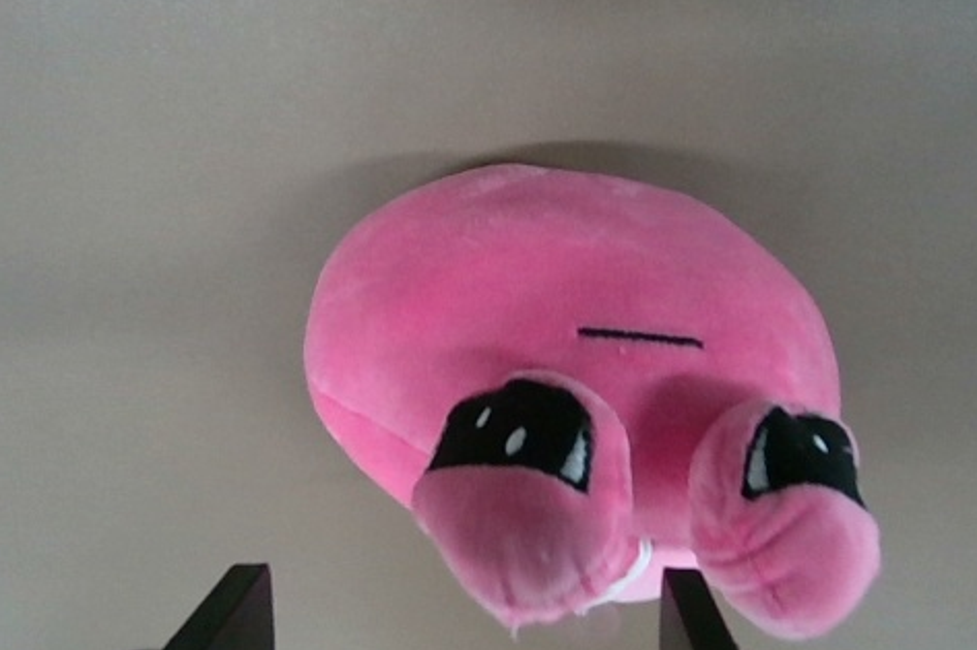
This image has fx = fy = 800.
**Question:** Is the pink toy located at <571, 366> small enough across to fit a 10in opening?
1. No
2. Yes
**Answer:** 2

